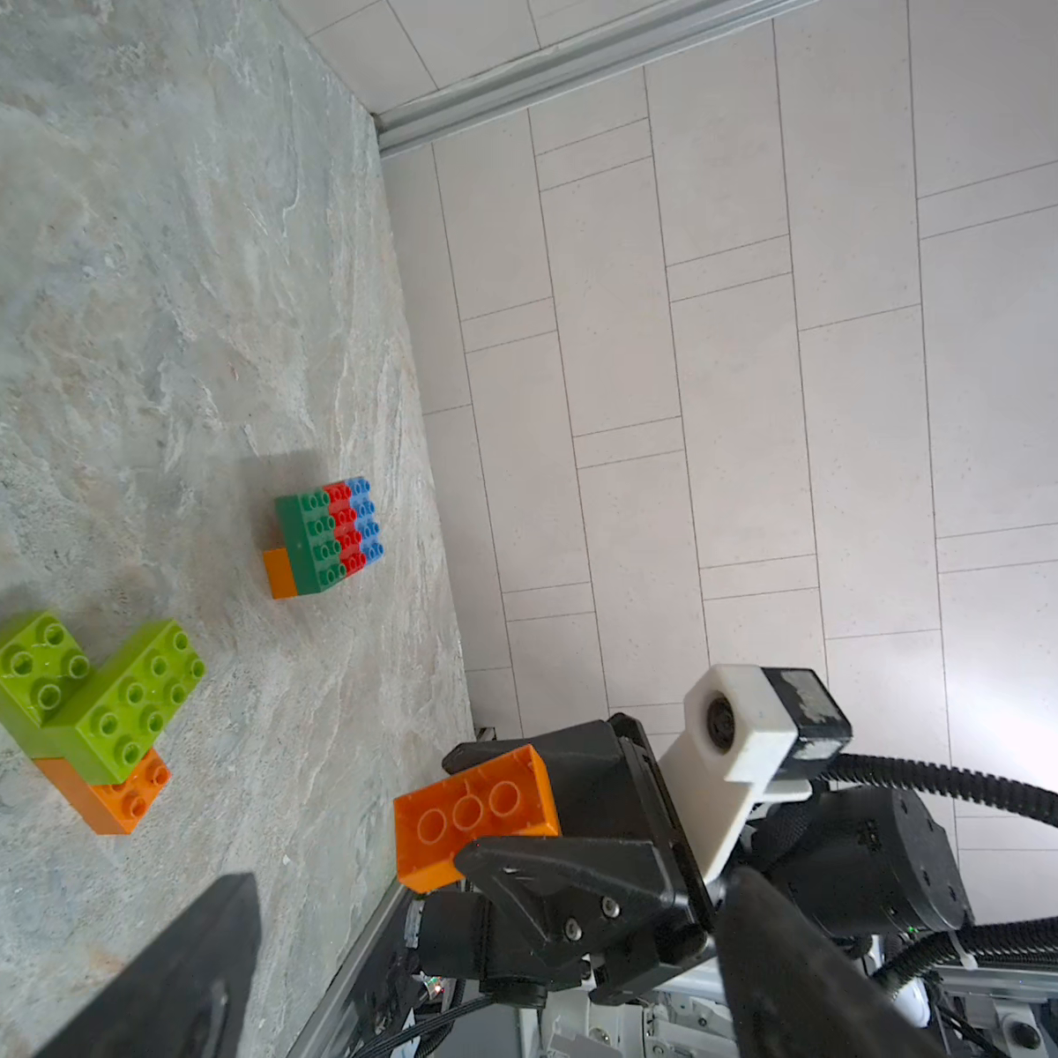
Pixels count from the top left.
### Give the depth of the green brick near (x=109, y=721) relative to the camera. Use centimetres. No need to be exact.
Roughly 24 cm

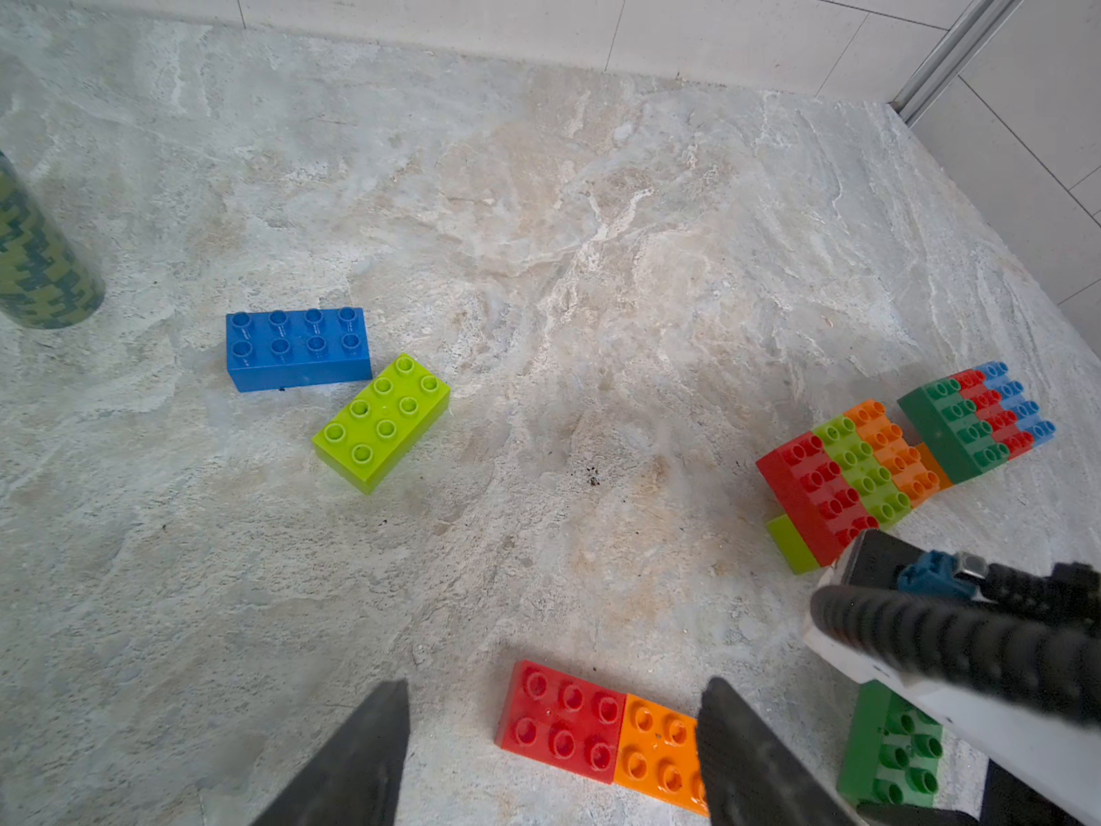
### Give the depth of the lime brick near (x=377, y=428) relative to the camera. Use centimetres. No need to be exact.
Roughly 21 cm

